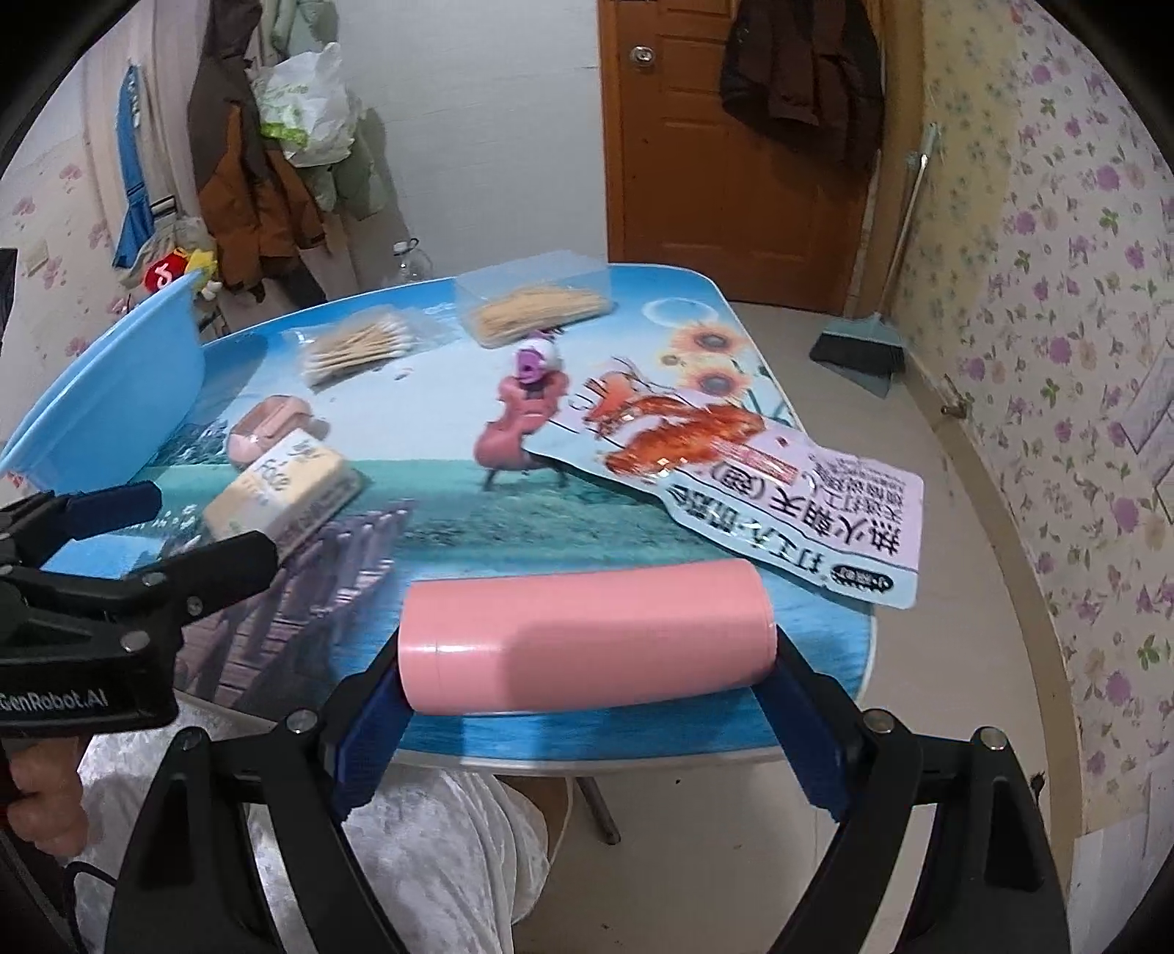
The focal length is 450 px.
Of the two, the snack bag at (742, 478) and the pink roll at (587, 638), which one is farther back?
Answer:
snack bag
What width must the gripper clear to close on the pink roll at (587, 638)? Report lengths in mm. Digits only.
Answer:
32
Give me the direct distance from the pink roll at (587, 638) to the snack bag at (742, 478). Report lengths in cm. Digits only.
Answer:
9.6
